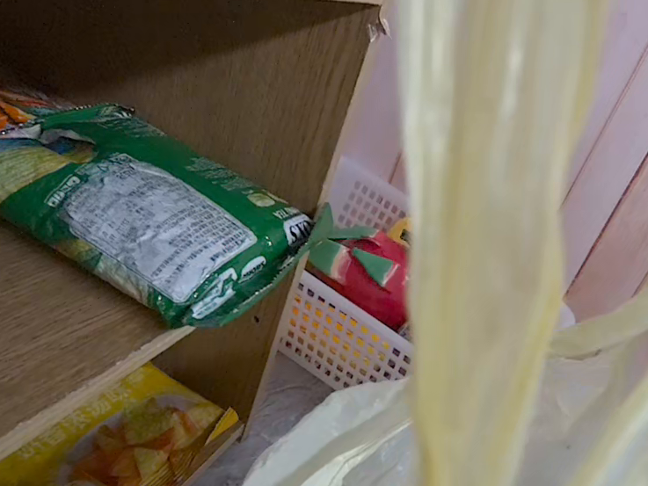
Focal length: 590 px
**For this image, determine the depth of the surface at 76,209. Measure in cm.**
Maybe 29.2 centimetres.

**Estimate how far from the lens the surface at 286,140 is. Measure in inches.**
Roughly 14.7 inches.

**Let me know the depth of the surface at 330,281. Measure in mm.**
The depth is 586 millimetres.

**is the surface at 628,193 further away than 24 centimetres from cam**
yes

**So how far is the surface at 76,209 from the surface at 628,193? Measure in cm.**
I get 50.8 centimetres.

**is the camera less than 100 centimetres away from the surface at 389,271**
yes

